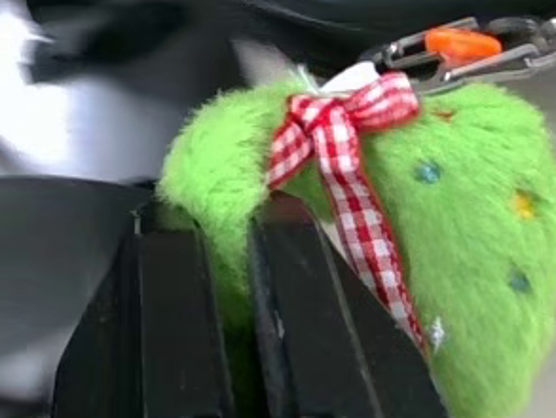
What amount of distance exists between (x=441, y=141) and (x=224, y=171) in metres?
0.031

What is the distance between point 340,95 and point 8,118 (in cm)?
80.6

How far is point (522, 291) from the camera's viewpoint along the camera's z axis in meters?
0.113

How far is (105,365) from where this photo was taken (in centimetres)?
7.0

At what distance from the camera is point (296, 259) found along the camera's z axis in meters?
0.080

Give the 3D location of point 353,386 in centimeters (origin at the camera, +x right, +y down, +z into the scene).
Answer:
(0.6, 1.5, 6.8)

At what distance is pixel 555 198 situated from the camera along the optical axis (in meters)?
0.115

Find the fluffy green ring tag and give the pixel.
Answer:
(450, 208)

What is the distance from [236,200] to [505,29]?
6.2cm

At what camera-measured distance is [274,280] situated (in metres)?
0.077

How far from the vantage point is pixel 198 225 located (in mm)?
87

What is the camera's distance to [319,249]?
0.269ft

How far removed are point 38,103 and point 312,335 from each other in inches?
32.65

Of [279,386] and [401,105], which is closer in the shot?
[279,386]

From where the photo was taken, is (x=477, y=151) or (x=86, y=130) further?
(x=86, y=130)

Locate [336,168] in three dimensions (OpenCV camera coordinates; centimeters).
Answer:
(0.7, -0.5, 10.1)

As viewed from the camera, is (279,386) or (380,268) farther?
(380,268)

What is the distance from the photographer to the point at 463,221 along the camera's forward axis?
0.338ft
